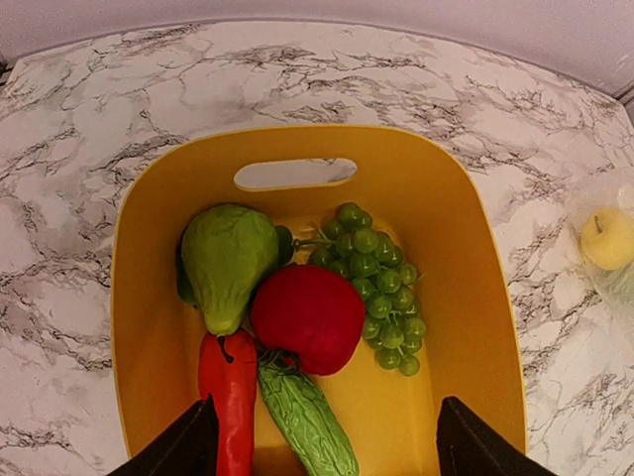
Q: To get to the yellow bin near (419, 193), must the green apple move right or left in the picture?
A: left
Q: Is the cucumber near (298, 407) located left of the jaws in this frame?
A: yes
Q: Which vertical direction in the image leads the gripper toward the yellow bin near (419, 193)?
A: up
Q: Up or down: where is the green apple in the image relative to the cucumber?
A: up
